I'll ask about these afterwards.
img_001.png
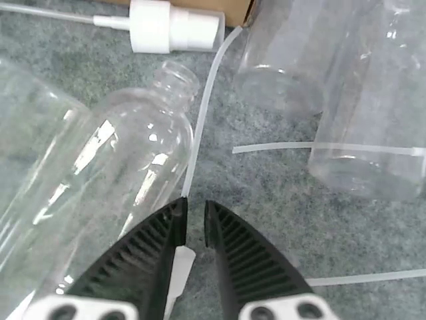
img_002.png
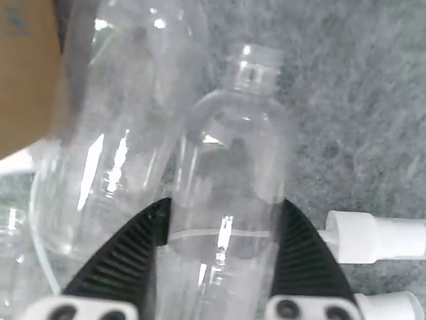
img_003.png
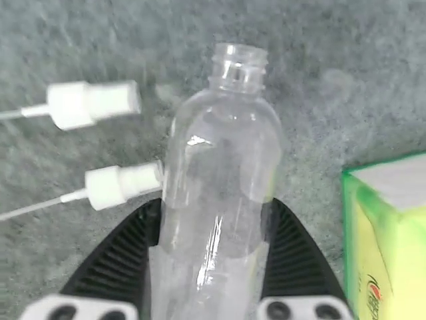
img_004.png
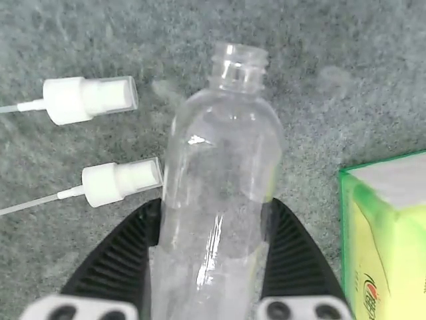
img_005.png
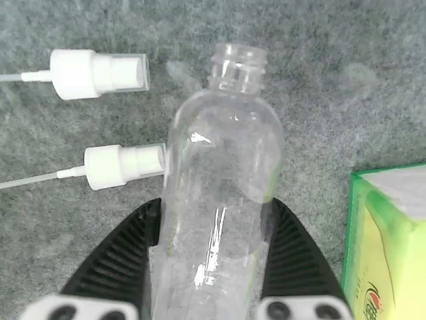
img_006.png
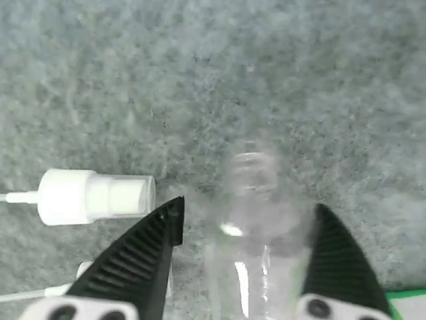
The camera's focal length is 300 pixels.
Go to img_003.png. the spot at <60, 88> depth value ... 15.0 cm.
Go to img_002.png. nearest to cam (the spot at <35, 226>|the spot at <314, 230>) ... The spot at <314, 230>.
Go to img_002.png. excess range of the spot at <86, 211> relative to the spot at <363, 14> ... 3.3 cm.
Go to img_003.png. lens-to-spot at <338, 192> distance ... 20.0 cm.
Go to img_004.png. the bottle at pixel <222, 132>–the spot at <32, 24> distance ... 11.7 cm.
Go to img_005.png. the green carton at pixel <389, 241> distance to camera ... 14.9 cm.
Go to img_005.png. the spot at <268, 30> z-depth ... 15.5 cm.
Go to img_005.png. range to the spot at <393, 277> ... 14.9 cm.
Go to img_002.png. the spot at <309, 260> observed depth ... 9.6 cm.
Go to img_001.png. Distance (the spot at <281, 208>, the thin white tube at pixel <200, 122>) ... 5.6 cm.
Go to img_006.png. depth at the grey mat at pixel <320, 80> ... 12.0 cm.
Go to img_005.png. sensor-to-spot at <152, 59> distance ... 15.6 cm.
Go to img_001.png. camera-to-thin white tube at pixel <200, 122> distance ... 14.4 cm.
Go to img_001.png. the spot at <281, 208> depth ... 14.2 cm.
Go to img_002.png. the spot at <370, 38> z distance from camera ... 11.6 cm.
